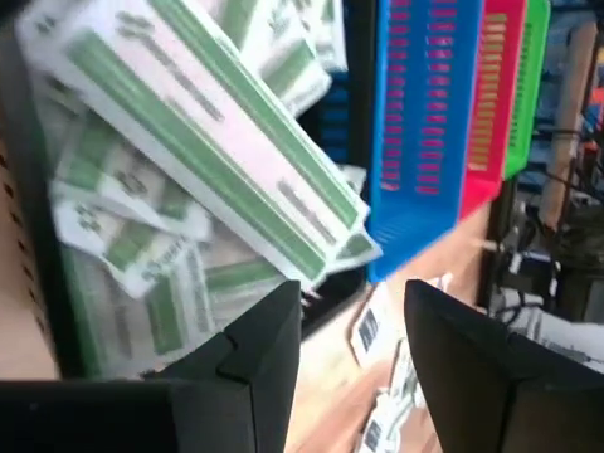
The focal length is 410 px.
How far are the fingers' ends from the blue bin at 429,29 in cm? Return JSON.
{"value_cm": 18.2}
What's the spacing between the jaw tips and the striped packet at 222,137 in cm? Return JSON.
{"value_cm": 5.4}
